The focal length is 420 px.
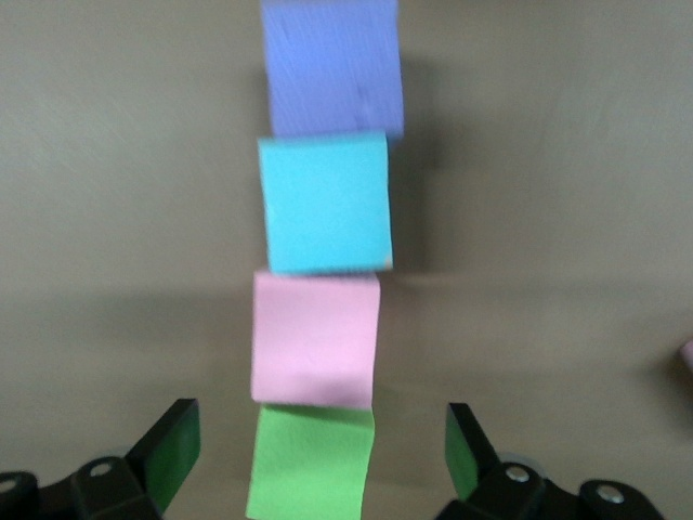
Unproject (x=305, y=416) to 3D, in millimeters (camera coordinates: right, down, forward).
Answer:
(-22, 75, 206)

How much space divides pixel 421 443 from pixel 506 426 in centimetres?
5.6

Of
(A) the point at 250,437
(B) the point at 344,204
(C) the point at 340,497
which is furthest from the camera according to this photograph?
(A) the point at 250,437

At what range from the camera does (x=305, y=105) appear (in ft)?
0.597

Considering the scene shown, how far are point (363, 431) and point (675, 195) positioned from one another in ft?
0.764

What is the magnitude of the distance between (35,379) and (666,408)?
0.407 metres

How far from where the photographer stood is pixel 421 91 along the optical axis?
0.808ft

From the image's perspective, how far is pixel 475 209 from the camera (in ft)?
0.834

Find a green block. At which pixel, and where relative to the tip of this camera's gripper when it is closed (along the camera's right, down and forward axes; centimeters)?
(311, 460), offset (-0.9, 3.6, 4.4)

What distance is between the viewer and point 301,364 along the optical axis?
202 mm

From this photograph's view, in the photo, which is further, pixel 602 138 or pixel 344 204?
pixel 602 138

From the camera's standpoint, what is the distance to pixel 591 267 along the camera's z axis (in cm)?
25.8

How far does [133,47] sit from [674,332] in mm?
373

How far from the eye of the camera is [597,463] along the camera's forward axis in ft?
0.894

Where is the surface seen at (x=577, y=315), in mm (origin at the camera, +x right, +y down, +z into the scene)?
(143, 32, 262)

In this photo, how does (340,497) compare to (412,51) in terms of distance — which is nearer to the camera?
(340,497)

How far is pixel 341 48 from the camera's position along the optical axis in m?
0.179

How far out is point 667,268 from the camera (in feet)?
0.847
